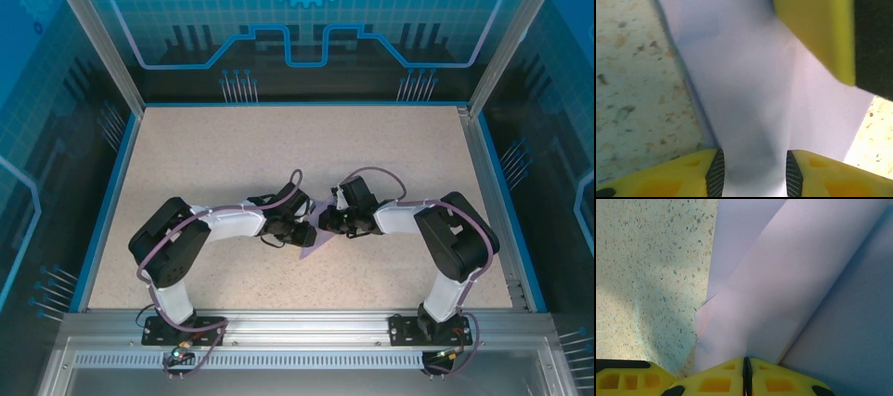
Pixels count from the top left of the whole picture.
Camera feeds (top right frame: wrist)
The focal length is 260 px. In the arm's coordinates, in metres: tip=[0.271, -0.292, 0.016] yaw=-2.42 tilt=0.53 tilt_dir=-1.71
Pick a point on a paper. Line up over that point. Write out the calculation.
Paper: pixel (737, 59)
Where the gripper would land: (747, 154)
Offset right in the picture ≈ -0.004 m
Offset up in the picture ≈ 0.037 m
Picture right, in the arm's axes = (cos(yaw), sin(yaw)) = (cos(-2.42), sin(-2.42)) = (-0.751, -0.661)
Picture up, in the arm's axes = (-sin(yaw), cos(yaw)) = (0.661, -0.751)
Move = offset right * picture right + offset up * picture up = -0.004 * (-0.751, -0.661) + 0.037 * (0.661, -0.751) = (0.027, -0.025) m
New position = tip + move = (0.271, -0.292) + (0.027, -0.025) = (0.298, -0.317) m
Distance to move = sqrt(0.027^2 + (-0.025)^2) = 0.037 m
Lined up already (within 0.02 m)? 0.037 >= 0.02, so no
